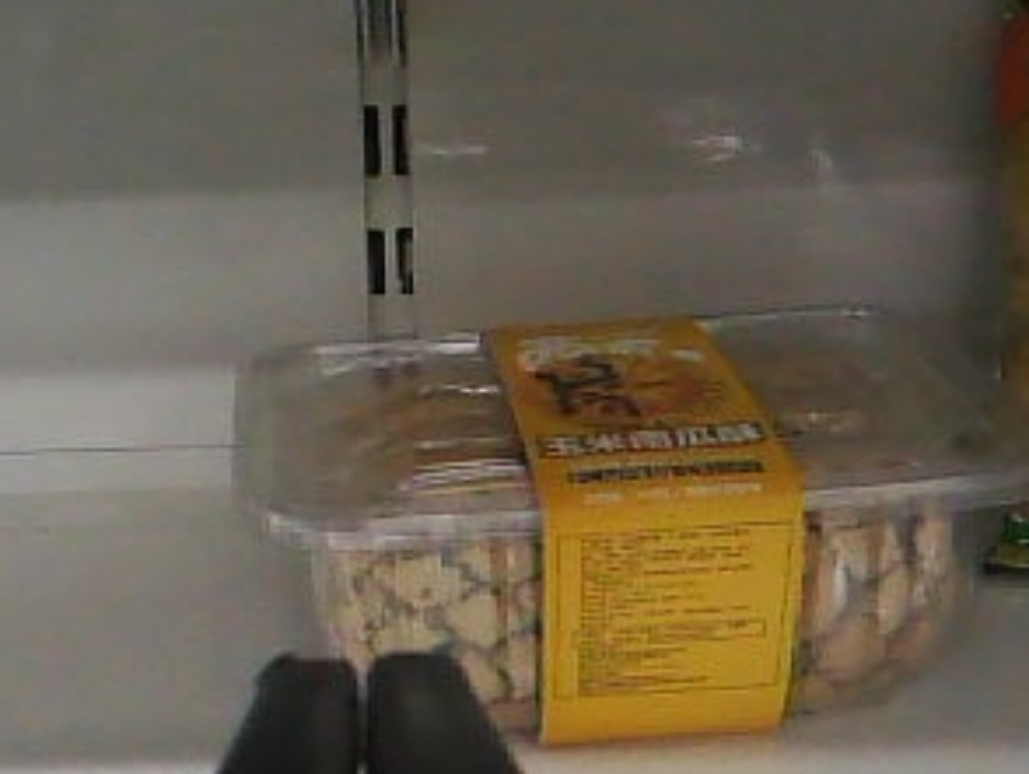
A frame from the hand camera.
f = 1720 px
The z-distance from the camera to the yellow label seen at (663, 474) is 48.5 cm.
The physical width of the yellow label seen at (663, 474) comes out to 7.1 cm.
